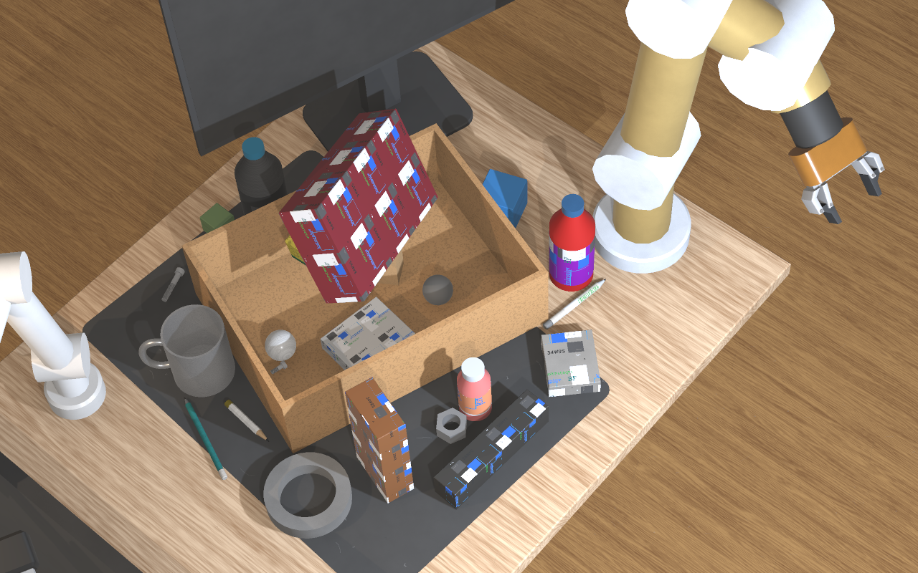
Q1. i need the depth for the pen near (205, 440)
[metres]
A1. 2.39 meters

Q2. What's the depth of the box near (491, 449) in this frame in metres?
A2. 2.33 meters

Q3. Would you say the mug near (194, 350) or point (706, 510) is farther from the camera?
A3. Point (706, 510)

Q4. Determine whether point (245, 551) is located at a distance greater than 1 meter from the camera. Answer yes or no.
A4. Yes

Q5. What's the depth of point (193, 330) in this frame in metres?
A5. 2.45 meters

